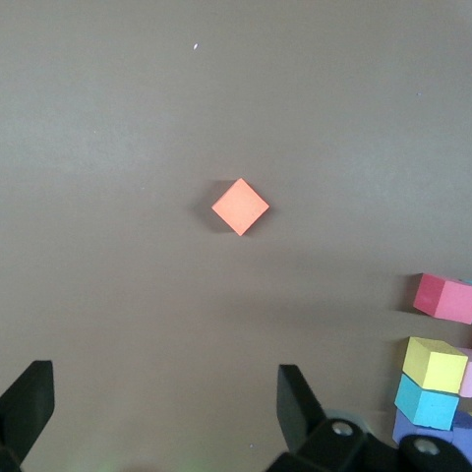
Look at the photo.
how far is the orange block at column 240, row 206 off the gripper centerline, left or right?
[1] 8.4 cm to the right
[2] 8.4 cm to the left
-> 1
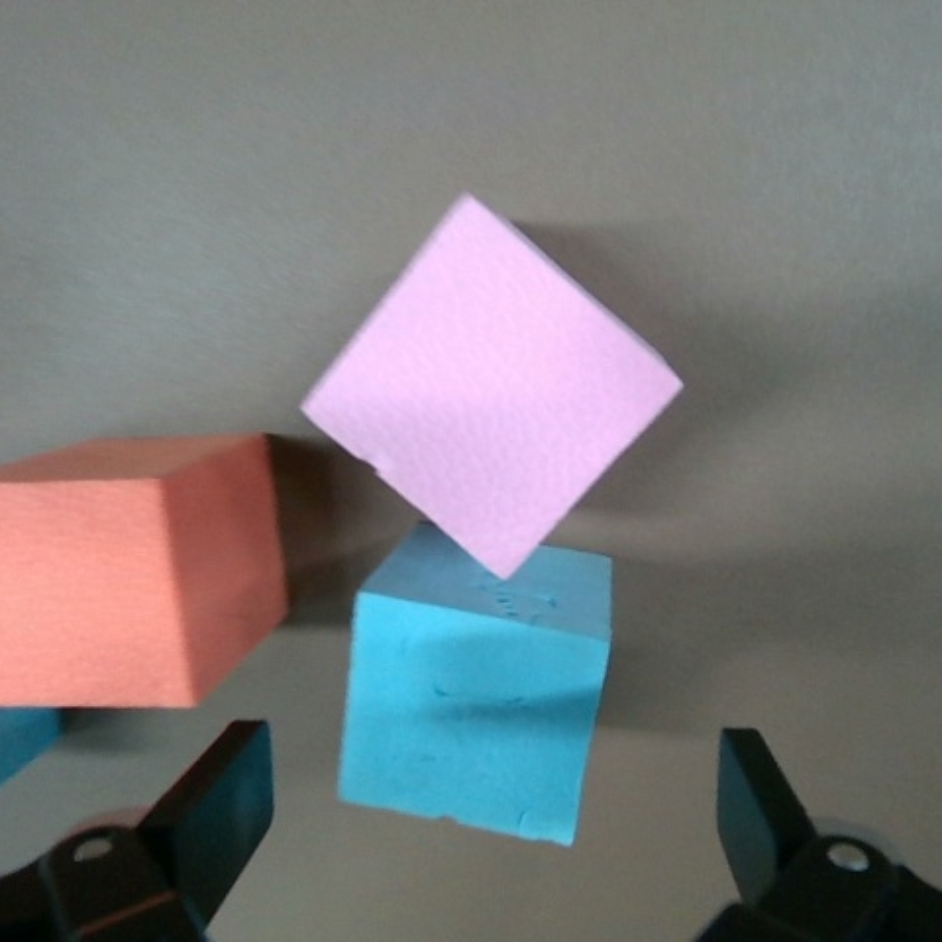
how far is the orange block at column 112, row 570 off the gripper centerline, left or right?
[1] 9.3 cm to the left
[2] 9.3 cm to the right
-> 1
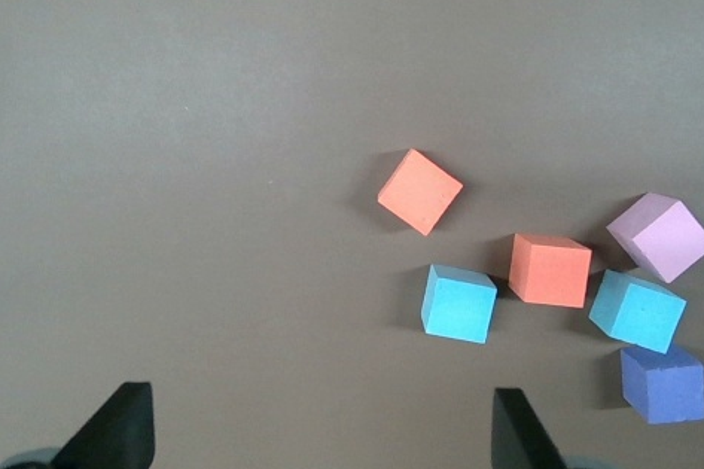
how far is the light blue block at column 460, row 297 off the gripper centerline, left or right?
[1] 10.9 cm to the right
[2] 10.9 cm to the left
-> 1
